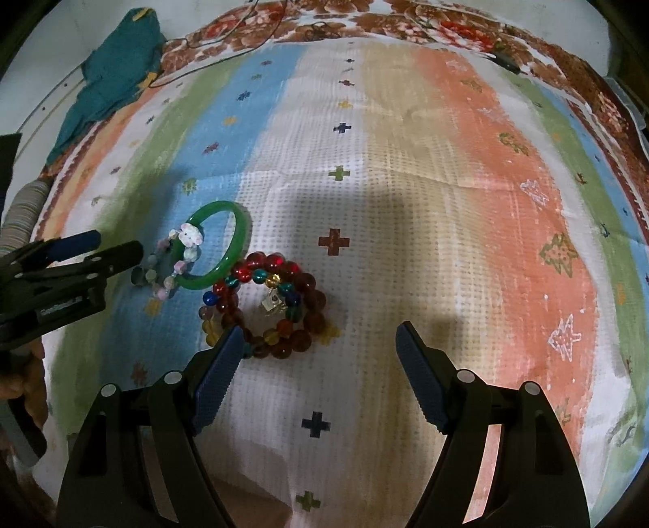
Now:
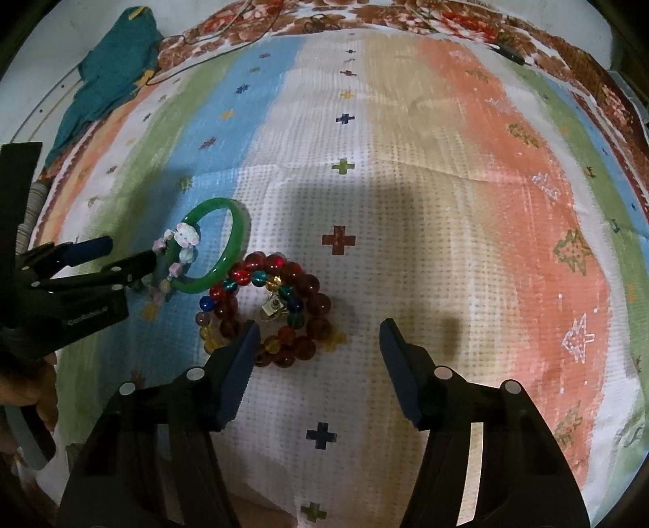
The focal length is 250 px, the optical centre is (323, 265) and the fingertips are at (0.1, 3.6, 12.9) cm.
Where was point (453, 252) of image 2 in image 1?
[441, 253]
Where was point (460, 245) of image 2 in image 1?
[447, 248]
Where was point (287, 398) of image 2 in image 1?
[284, 389]
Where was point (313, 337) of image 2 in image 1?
[309, 331]
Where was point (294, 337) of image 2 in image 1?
[292, 330]
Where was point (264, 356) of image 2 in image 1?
[263, 347]
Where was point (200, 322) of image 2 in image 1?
[203, 316]
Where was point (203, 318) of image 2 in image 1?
[206, 312]
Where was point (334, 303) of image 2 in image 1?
[329, 299]
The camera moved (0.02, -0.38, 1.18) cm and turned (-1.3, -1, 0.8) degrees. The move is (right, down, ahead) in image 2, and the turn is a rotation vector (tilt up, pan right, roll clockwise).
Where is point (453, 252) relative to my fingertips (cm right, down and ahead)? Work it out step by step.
Same point in image 1: (441, 253)
Lens distortion: too large to triangulate
Depth ≈ 13.8 cm
Right of the camera ≈ 7.9 cm
Down from the camera ≈ -0.8 cm
Offset = (right, down, depth) − fingertips = (7.9, -0.8, 13.8) − (0.1, 3.6, 12.9) = (7.8, -4.4, 0.9) cm
Is that point where the fingertips would close? no
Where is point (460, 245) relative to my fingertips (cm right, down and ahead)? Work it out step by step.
Same point in image 1: (447, 248)
Lens distortion: too large to triangulate
Depth ≈ 13.9 cm
Right of the camera ≈ 8.5 cm
Down from the camera ≈ -1.2 cm
Offset = (right, down, depth) − fingertips = (8.5, -1.2, 13.9) − (0.1, 3.6, 12.9) = (8.4, -4.8, 1.0) cm
Is that point where the fingertips would close? no
